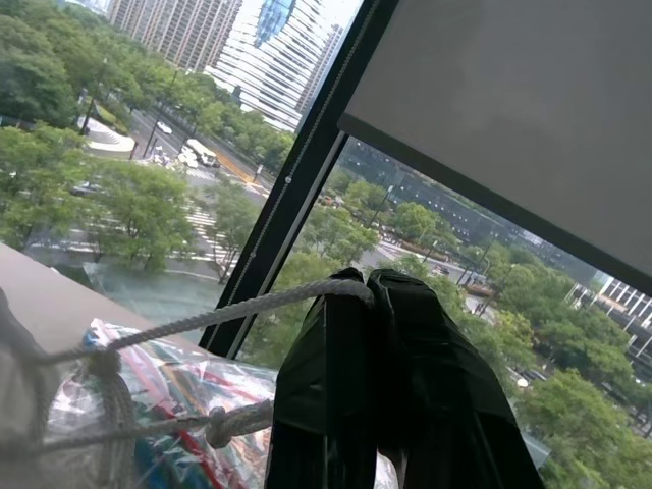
Query: What's the difference between how far the point at (214, 54) is and how far the point at (362, 24) is from the camera (centimetres)? Round it.
Result: 24 cm.
Query: What's the difference between how far the point at (483, 118) is and how far the point at (372, 311) is from the camera (centimetres)? Round it.
Result: 62 cm.
Query: What's the difference between how far the point at (274, 90) is and how far the point at (356, 94) is from the camera (centimetres)? Round it.
Result: 20 cm.
Query: What distance is the point at (513, 30) from the camera at (centimetres)? Round it.
Result: 66 cm.
Query: how far away is the point at (372, 311) from the point at (214, 54)
[centimetres] Round it.
Result: 104 cm.
Query: Say how far the point at (274, 90) is from the point at (483, 118). [centimetres] Round it.
Result: 49 cm.
